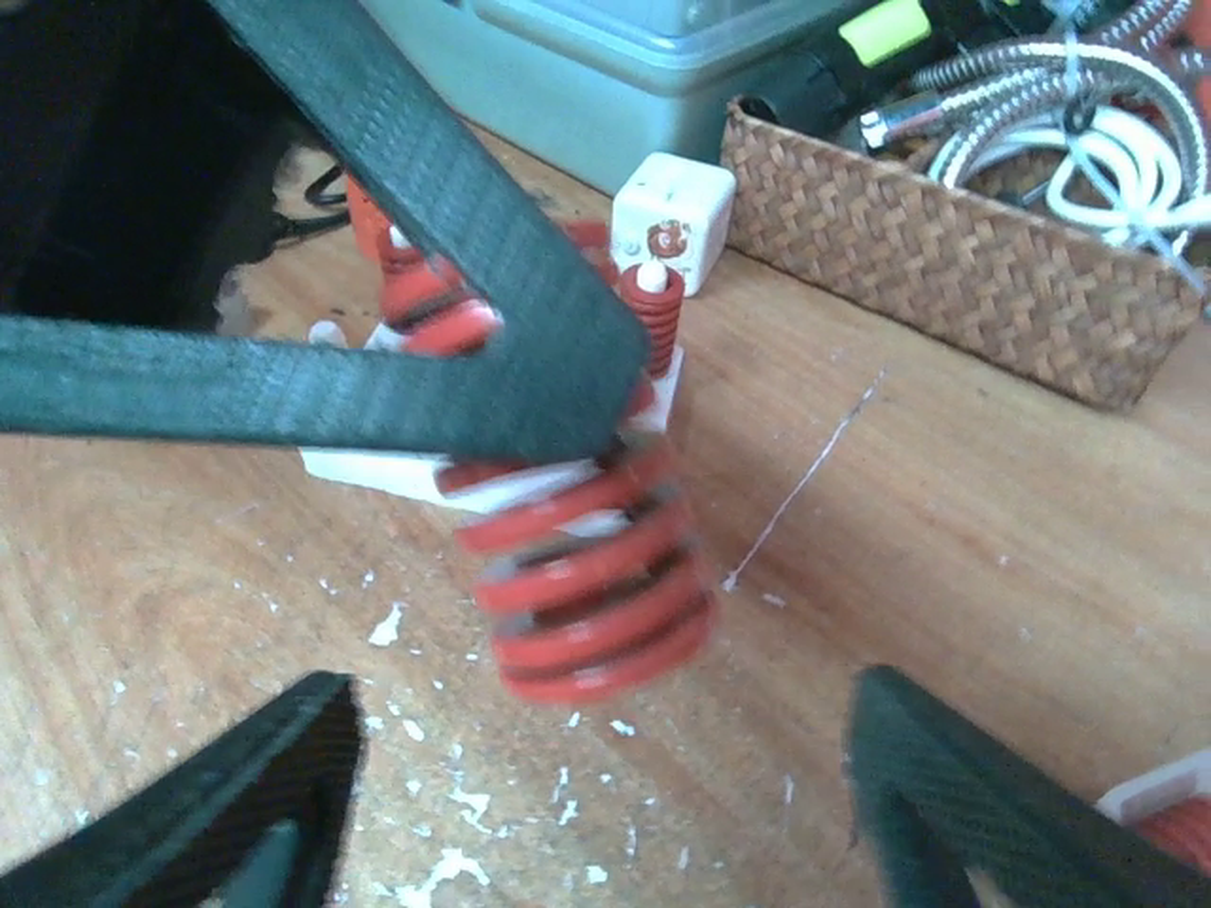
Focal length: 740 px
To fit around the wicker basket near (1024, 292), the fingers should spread 3.1 inches.
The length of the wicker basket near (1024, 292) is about 9.2 inches.
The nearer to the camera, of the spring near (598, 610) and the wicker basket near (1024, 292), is the spring.
